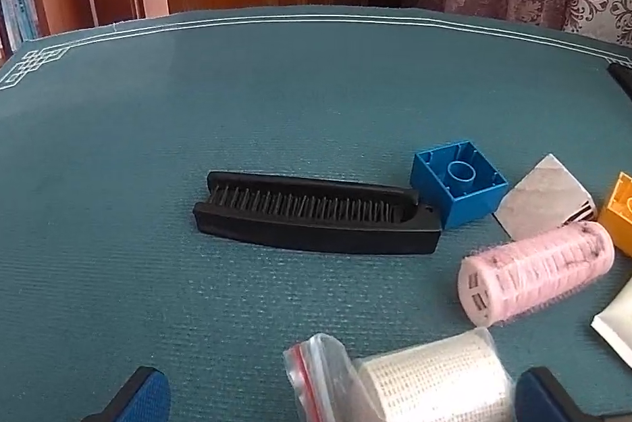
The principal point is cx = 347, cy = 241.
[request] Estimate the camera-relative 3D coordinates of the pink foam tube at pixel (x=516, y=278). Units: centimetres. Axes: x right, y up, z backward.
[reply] (6.2, -1.0, -13.8)
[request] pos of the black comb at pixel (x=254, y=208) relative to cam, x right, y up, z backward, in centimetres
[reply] (-3.6, 1.8, -16.8)
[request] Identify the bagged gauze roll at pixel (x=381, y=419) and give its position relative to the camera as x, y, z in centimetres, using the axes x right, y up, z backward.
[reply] (1.0, -4.1, -9.6)
